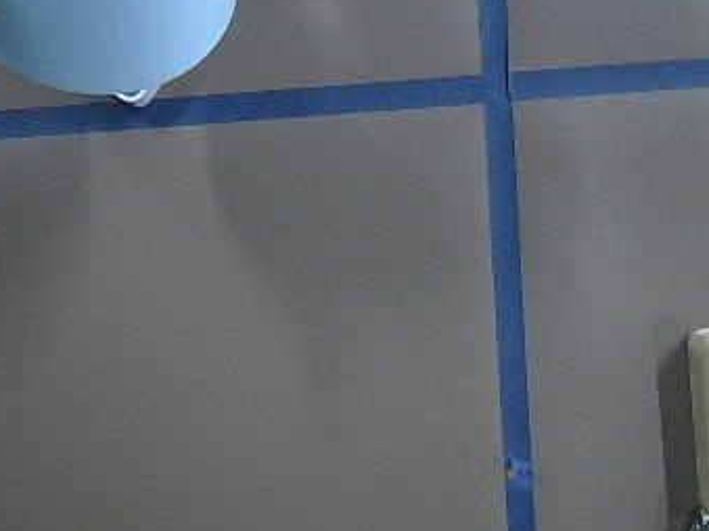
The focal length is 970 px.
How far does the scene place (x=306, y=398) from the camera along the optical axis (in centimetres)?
33.8

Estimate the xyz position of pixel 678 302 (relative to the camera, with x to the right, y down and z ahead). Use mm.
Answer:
(113, 13, 345)

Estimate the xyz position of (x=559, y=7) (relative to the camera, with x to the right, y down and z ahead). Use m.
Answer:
(0.070, -0.088, 0.342)

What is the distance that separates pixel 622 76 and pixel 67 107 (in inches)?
7.50

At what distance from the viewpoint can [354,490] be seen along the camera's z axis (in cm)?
33.9

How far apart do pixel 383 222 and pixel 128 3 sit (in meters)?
0.14

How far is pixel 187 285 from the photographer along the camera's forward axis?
0.34 meters

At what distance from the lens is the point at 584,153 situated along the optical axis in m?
0.34

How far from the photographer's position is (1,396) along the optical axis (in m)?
0.33

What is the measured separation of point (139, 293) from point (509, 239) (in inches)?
5.12

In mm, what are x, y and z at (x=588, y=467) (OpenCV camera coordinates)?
(83, 71, 344)

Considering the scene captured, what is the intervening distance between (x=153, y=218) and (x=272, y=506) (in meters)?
0.11

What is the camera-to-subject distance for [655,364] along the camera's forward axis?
34.5cm

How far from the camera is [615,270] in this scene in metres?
0.34

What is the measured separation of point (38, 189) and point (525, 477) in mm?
198

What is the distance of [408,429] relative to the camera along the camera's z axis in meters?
0.34

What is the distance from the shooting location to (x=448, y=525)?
1.120 ft

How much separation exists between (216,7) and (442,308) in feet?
0.47
